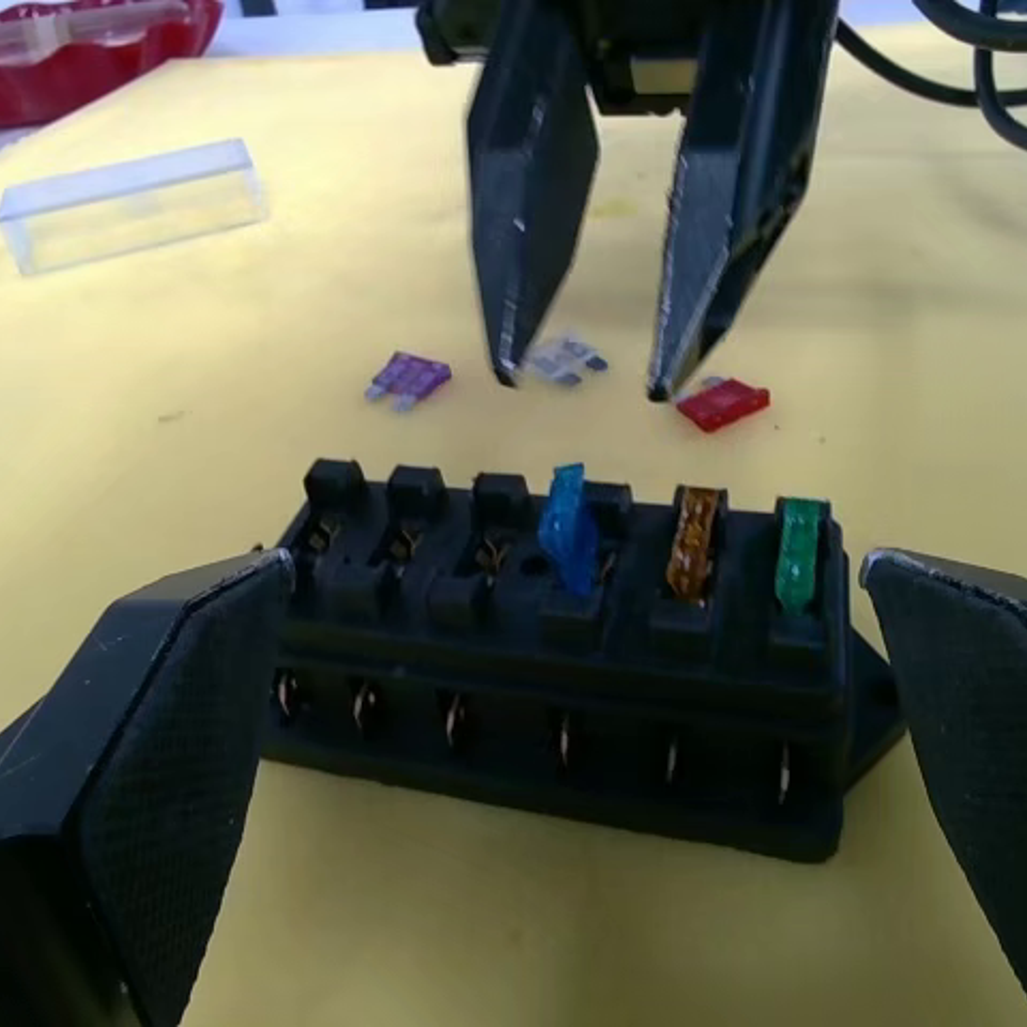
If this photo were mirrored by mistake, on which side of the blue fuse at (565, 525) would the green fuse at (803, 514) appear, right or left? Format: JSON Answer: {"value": "left"}
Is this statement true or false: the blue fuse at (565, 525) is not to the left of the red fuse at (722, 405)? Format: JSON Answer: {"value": "false"}
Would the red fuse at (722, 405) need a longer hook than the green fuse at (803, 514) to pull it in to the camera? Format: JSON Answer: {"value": "yes"}
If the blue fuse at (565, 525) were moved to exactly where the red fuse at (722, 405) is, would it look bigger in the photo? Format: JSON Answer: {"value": "no"}
